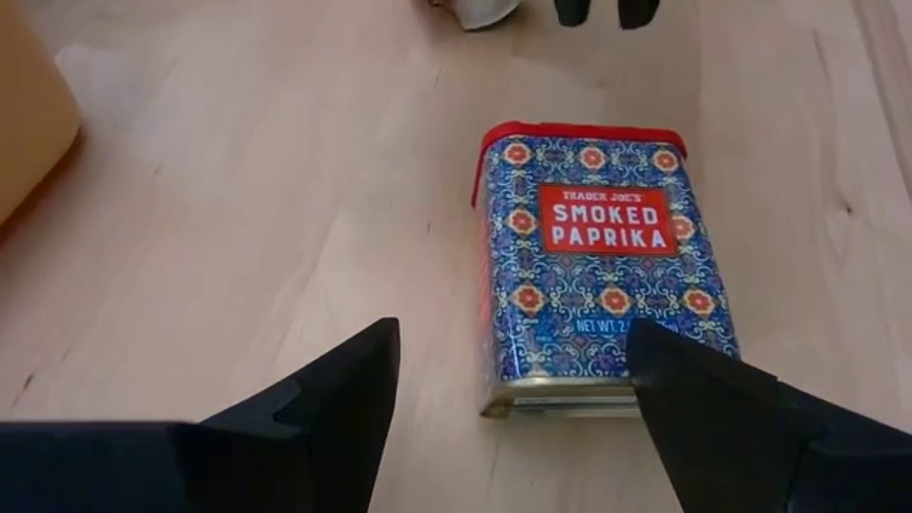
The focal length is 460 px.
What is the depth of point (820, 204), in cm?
20.3
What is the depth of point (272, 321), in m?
0.158
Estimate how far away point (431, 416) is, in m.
0.150
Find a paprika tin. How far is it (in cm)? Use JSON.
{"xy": [599, 271], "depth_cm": 12.4}
